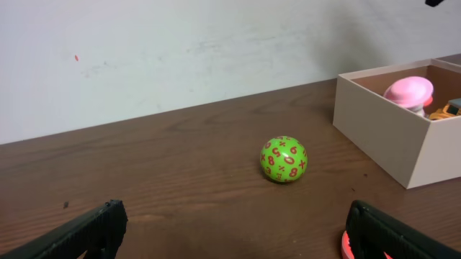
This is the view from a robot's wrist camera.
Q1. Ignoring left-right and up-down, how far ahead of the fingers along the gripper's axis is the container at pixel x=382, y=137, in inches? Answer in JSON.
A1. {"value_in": 8.7}

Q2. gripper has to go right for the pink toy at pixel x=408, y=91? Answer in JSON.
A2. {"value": true}

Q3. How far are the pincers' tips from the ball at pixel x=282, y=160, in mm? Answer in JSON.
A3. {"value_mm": 225}

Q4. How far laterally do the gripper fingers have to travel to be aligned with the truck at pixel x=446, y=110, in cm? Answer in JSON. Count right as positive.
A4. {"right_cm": 32.9}

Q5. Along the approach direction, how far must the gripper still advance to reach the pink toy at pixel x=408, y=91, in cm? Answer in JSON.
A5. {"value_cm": 24.6}

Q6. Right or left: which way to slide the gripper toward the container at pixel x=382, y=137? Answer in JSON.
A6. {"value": "right"}

